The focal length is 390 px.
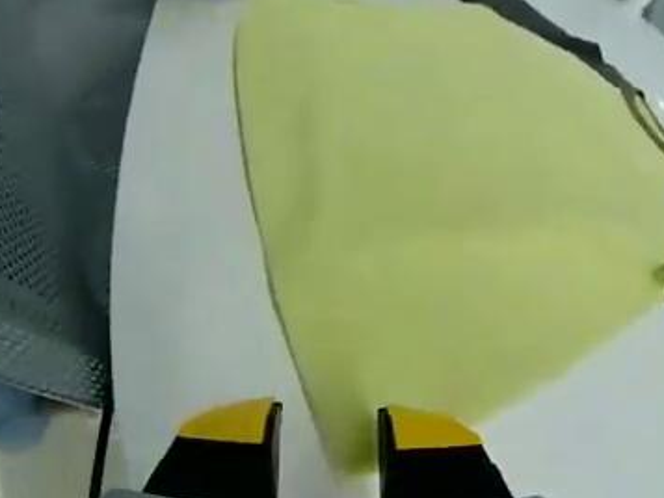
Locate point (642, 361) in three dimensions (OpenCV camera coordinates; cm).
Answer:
(17.0, 6.4, 16.0)

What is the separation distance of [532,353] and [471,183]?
0.314ft

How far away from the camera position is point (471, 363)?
0.149 metres

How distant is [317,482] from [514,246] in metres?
0.141

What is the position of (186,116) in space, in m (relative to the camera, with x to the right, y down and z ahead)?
(-0.081, -0.074, 0.201)

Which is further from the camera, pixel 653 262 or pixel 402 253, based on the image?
pixel 653 262

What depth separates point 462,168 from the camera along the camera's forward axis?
0.207 metres

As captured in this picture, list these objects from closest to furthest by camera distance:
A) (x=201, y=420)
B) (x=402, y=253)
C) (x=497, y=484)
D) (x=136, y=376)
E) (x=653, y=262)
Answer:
(x=497, y=484) → (x=201, y=420) → (x=136, y=376) → (x=402, y=253) → (x=653, y=262)

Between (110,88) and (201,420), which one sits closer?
(201,420)

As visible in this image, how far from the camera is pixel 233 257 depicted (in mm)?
160

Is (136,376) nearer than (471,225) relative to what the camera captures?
Yes

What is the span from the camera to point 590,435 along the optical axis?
137 millimetres

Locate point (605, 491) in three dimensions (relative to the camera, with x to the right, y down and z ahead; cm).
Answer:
(12.6, 11.4, 12.3)

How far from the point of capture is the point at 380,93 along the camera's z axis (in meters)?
0.231

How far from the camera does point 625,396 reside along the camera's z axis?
0.148 metres

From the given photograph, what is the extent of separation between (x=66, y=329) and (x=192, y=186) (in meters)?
0.088

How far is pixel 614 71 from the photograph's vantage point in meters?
0.339

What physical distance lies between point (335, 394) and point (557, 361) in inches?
4.03

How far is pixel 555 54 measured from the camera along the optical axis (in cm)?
31.9

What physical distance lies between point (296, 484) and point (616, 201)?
0.259m

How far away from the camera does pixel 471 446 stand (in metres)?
0.083

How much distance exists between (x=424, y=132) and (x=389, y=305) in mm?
112

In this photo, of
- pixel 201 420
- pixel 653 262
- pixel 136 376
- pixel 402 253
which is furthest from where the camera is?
pixel 653 262
